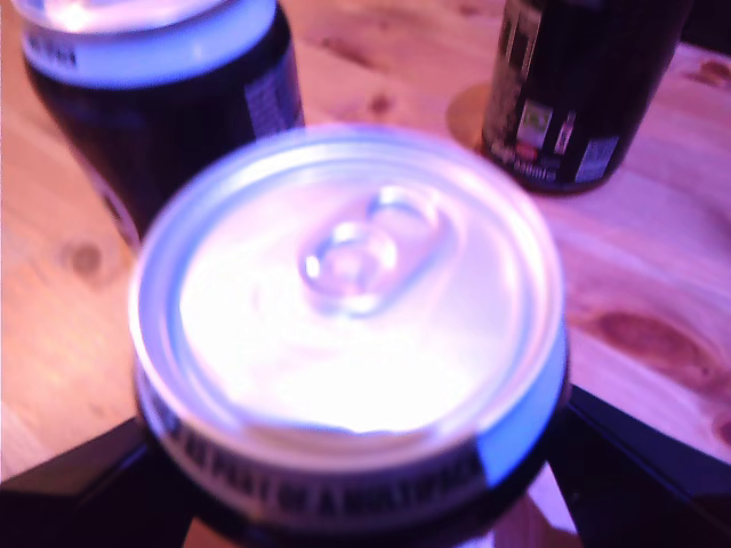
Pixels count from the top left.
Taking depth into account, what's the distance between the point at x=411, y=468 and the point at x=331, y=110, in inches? Roughly 9.3 in
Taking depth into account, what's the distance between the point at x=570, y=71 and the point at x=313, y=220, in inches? Roughly 5.5 in
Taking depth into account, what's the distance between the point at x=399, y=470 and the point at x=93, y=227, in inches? Roughly 8.2 in
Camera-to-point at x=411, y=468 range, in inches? Roughly 2.5 in
